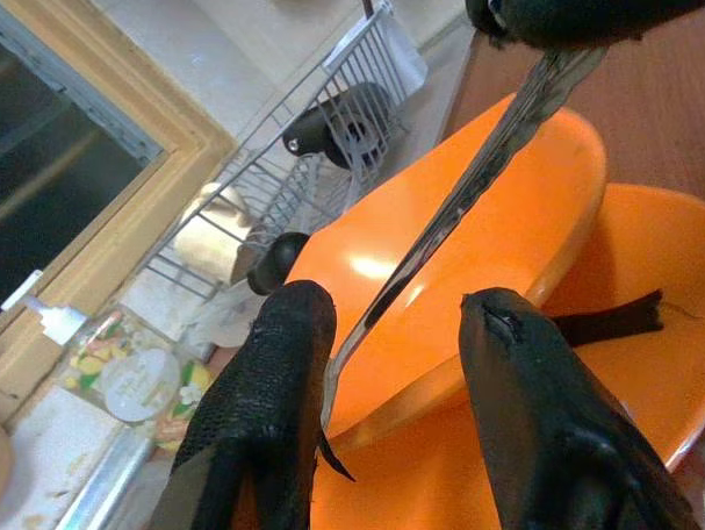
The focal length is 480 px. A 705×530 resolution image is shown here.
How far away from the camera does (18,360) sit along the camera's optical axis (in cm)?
44.7

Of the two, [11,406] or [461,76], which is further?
[461,76]

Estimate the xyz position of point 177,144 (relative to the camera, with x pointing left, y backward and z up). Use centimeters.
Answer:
(25.7, -69.1, 17.6)

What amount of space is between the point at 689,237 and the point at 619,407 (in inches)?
5.17

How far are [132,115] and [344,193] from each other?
14.98 inches

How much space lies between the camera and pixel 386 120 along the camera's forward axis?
0.522m

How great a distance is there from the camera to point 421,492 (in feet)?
0.579

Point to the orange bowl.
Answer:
(465, 270)

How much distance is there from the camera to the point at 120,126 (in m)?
0.661

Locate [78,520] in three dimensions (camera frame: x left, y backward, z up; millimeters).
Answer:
(240, -408, -224)

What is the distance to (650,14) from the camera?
0.055 meters

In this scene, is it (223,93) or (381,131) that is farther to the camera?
(223,93)

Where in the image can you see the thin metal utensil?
(465,187)

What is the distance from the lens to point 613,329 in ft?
0.563

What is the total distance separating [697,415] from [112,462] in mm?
476

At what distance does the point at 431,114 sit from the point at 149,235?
362 mm

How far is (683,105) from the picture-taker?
0.241m

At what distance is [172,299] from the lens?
0.549 meters

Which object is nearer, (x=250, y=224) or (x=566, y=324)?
(x=566, y=324)
